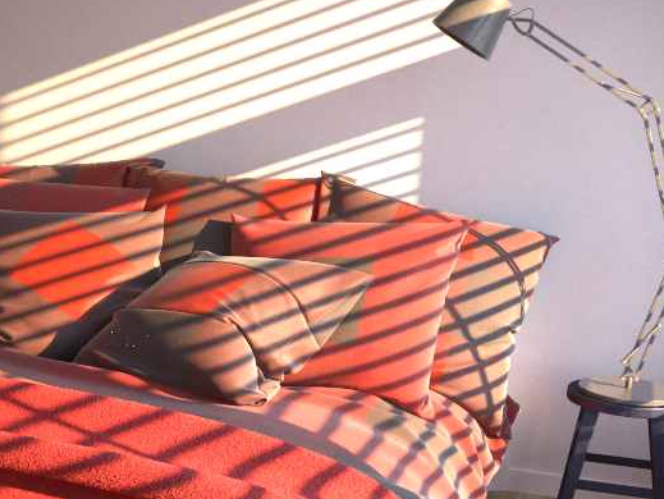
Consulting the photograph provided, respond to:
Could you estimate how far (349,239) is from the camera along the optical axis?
128 inches

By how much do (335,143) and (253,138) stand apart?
0.29m

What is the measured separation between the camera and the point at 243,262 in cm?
309

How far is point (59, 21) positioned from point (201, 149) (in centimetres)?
69

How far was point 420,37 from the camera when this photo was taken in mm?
3722

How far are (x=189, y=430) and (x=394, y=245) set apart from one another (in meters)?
1.11

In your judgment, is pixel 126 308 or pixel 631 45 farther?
pixel 631 45

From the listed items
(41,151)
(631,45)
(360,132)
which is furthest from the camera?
(41,151)

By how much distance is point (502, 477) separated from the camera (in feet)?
12.1

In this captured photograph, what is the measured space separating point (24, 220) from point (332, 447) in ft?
4.35

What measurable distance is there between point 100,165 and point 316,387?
125 cm

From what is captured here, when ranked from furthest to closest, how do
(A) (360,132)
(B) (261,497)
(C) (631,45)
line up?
(A) (360,132), (C) (631,45), (B) (261,497)

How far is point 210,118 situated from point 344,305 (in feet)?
3.77

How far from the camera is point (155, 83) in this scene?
397 cm

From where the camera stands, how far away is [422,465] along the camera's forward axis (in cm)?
273

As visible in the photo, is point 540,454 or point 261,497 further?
point 540,454

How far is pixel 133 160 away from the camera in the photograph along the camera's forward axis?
3.86 meters

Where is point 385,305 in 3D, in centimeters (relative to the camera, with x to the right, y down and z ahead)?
(15, 15, 310)

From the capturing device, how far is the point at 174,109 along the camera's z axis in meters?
3.97

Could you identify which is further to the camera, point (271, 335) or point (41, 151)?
point (41, 151)

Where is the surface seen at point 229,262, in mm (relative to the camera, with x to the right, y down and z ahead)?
(-280, 38, 3094)

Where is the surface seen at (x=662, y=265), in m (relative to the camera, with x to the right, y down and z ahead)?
(1.05, 0.05, 3.61)

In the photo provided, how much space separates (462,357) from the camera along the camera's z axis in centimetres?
327
